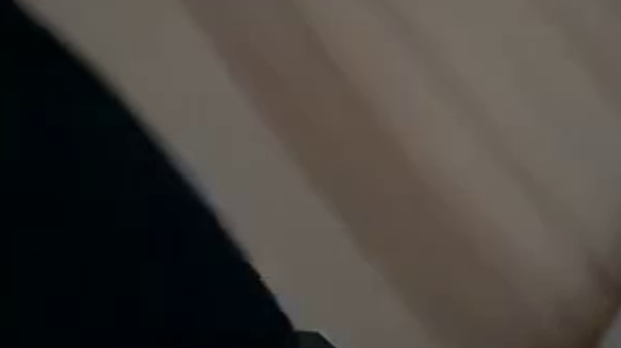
Operator: Is point (273, 275) more distant from the camera than 400mm? (yes/no)
Robot: no
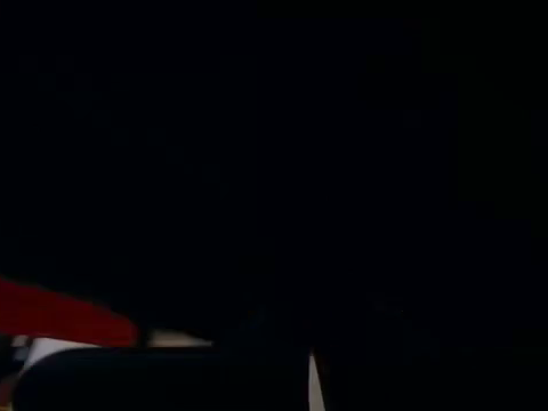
Operator: Is point (111, 345) more distant from the camera than 700mm? (yes/no)
Robot: no
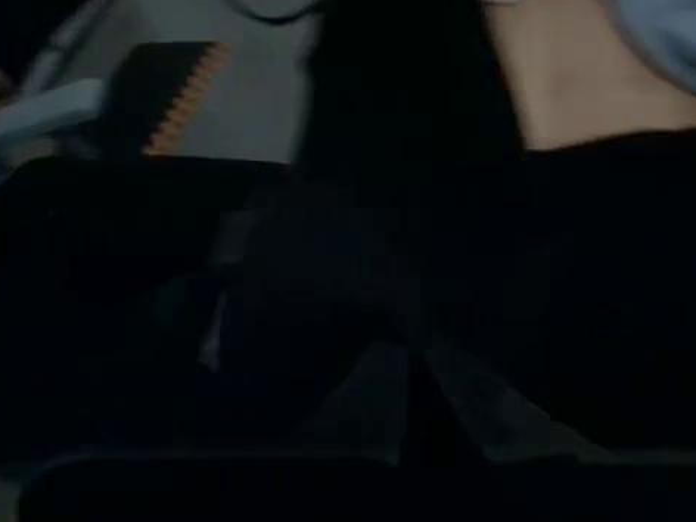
Operator: Is point (646, 40) more distant from the camera than 700mm? (yes/no)
Robot: no
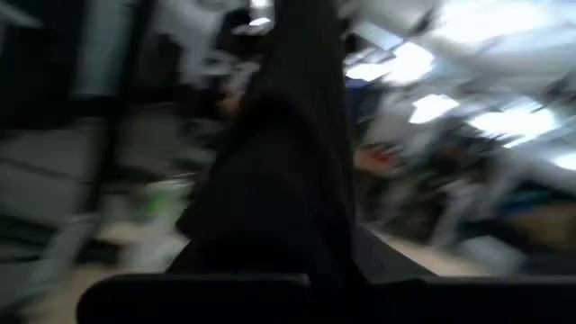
Operator: Is point (71, 244) more distant from the camera than 280mm? (yes/no)
Robot: yes
